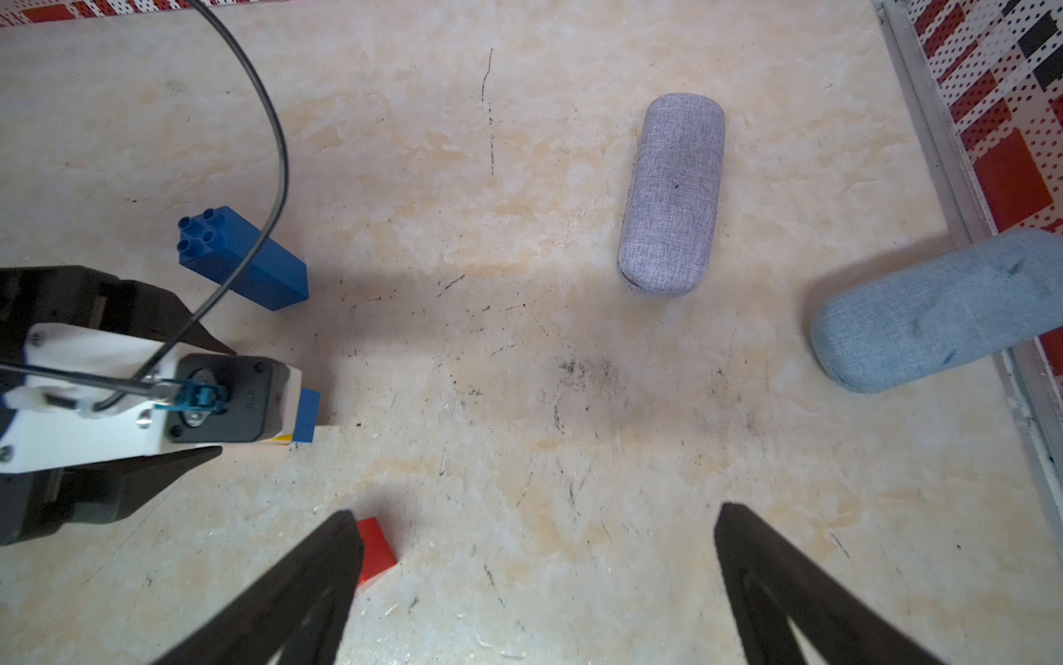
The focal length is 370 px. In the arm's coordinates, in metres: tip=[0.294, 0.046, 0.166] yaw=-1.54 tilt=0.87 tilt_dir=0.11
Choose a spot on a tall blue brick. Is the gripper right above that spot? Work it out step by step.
Tall blue brick: at (219, 236)
Where the gripper would land: (559, 514)
Offset right in the picture ≈ -0.214 m
Offset up in the picture ≈ 0.151 m
Picture right, in the arm's axes = (cos(yaw), sin(yaw)) = (cos(-1.54), sin(-1.54)) = (0.031, -1.000)
Picture up, in the arm's axes = (-sin(yaw), cos(yaw)) = (1.000, 0.031)
Move = offset right · picture right + offset up · picture up = -0.214 · (0.031, -1.000) + 0.151 · (1.000, 0.031) = (0.144, 0.219) m
New position = tip + move = (0.294, 0.046) + (0.144, 0.219) = (0.438, 0.265) m
Length of the move = √(0.144² + 0.219²) = 0.262 m
Lined up (within 0.02 m)? 0.262 ≥ 0.02, so no
